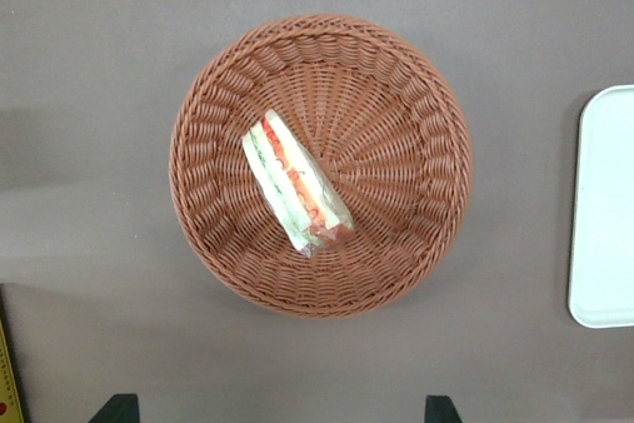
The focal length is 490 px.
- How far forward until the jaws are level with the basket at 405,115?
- 14.0 in.
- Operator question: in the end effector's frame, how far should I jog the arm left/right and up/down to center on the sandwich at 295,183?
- Left: 0.4 in and up: 2.5 in.
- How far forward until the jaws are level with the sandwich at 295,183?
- 11.0 in.
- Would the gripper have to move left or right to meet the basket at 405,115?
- Right.
